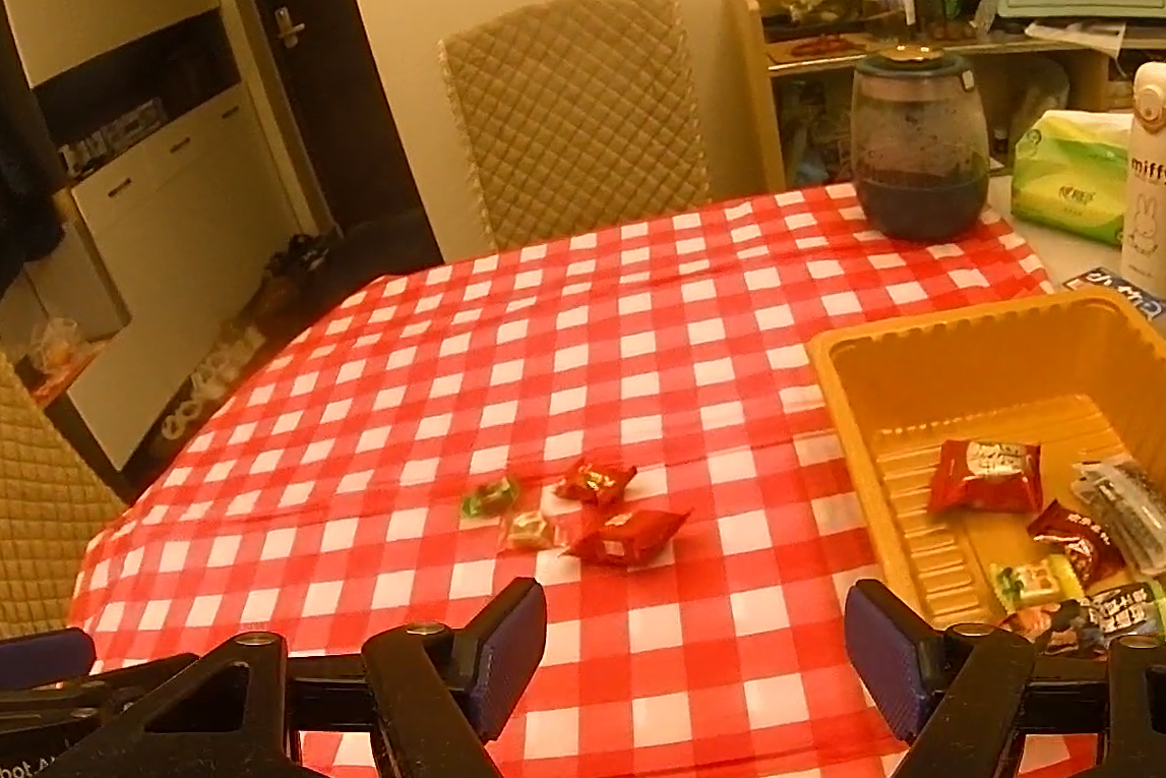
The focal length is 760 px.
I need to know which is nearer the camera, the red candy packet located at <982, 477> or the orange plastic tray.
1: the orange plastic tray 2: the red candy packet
2
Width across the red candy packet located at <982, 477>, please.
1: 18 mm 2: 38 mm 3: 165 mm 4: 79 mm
2
